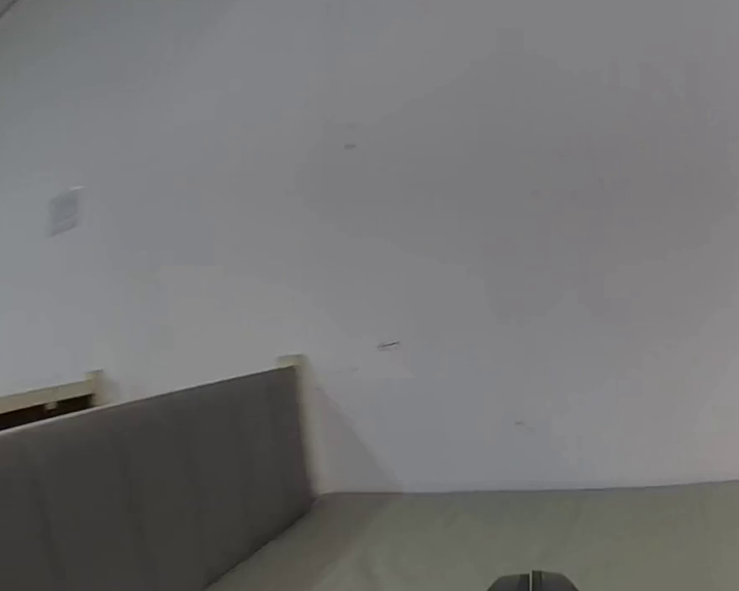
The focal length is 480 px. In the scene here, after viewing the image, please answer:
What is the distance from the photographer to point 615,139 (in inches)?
41.14

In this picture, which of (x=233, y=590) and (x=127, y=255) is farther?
(x=127, y=255)

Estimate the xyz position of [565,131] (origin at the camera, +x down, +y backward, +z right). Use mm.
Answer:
(-427, -1093, 458)

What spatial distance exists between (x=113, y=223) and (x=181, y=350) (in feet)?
1.923

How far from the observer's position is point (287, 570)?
0.812m

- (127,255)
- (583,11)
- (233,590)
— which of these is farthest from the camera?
(127,255)

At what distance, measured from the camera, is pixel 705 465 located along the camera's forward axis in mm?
911

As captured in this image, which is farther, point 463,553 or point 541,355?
point 541,355

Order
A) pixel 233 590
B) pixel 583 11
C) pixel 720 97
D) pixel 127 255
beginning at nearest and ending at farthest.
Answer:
1. pixel 233 590
2. pixel 720 97
3. pixel 583 11
4. pixel 127 255

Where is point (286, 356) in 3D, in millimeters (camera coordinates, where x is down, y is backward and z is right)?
(163, -1341, -236)

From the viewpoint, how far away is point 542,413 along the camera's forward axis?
107.7 cm

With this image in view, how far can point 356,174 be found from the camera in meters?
1.289

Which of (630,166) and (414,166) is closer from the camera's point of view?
(630,166)

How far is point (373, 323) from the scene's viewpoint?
1249mm

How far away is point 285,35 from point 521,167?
2.917ft

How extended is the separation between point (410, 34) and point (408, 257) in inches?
25.57

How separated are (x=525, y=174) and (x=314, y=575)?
3.294 feet

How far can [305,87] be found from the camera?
1375 millimetres

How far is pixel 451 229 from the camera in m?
1.185

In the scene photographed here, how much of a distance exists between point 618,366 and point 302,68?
1.238 metres

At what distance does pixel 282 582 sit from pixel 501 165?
104.2cm

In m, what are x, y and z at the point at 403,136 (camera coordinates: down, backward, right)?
(-0.421, -1.246, 0.072)

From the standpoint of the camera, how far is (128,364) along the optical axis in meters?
1.602
